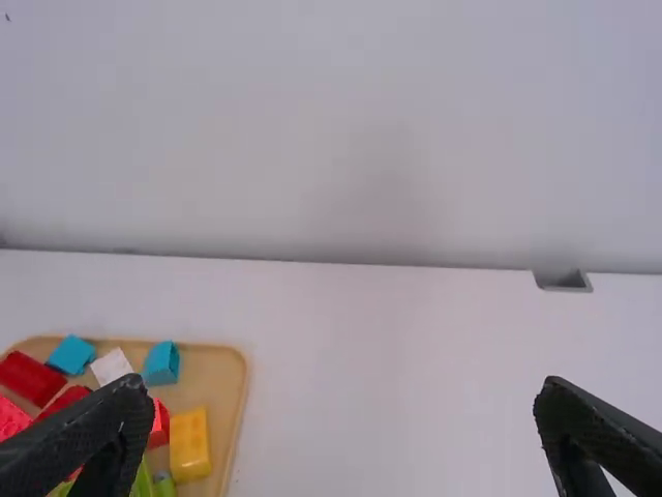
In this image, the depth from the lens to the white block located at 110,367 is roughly 41.0 centimeters.
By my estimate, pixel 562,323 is 45.4 centimeters from the camera.
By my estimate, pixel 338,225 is 50.8 centimeters from the camera.
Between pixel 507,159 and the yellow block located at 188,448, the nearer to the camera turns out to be the yellow block located at 188,448.
